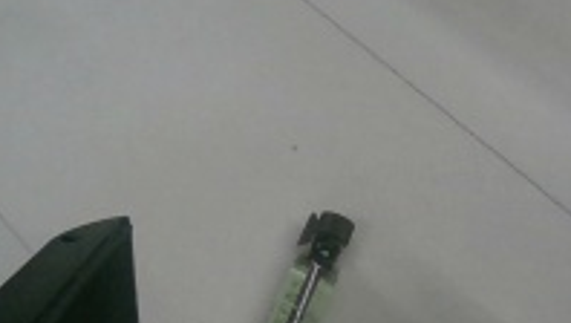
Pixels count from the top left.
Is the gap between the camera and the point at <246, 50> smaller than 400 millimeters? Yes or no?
yes

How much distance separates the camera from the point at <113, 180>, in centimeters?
15.2 centimeters

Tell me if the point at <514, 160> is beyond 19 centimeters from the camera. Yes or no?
no

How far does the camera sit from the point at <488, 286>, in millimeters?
134 millimeters

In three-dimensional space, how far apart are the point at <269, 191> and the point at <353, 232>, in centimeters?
2.4 centimeters

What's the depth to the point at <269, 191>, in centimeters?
14.8 centimeters

